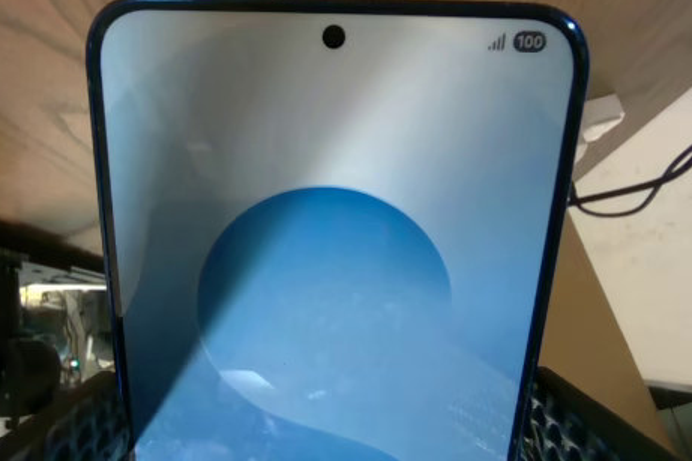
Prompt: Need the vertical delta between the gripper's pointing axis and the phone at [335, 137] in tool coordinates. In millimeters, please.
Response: Up 52 mm.

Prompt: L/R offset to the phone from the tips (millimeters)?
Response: Right 5 mm.

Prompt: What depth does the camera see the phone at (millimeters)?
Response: 75 mm.

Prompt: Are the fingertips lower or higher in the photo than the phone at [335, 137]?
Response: Lower.

